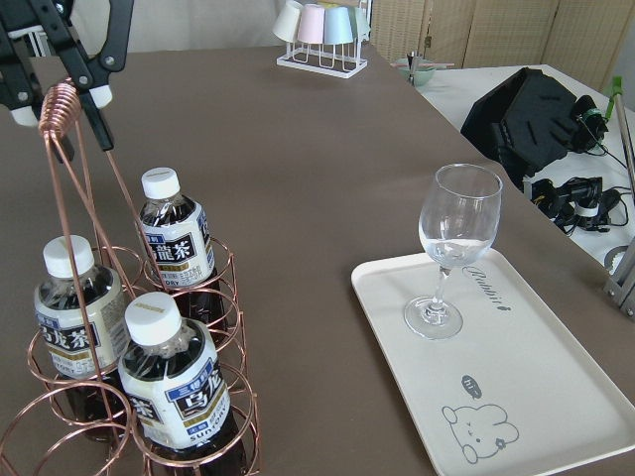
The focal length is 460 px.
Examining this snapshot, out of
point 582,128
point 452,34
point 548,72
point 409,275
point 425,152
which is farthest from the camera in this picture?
point 452,34

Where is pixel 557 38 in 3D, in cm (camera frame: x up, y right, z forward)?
(96.2, 115.5, 221.6)

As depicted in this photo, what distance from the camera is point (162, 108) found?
3.438ft

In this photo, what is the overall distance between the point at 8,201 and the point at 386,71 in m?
0.957

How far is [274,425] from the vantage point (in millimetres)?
450

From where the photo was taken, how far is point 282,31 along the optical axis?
1.218 meters

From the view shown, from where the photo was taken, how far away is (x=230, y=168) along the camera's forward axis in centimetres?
84.4

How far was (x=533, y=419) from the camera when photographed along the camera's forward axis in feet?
1.505

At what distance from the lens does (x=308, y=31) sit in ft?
3.881

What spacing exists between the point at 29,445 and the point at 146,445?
0.183 m

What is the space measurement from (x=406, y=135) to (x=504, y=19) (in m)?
1.589

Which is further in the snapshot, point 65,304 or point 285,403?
point 285,403

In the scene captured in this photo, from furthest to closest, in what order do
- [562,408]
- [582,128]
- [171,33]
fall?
[171,33] → [582,128] → [562,408]

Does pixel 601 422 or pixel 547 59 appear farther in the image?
pixel 547 59

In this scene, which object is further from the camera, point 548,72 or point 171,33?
point 171,33

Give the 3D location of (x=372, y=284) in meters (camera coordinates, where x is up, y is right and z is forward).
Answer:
(-0.063, 0.071, 0.608)

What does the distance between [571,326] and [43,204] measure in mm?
789

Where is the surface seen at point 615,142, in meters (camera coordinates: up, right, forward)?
(0.241, 0.759, 1.169)

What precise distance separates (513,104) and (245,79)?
661 millimetres

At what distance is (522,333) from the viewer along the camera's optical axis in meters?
0.545

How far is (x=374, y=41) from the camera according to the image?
1.964 metres

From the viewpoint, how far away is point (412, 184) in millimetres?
808

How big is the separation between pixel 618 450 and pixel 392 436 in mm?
209
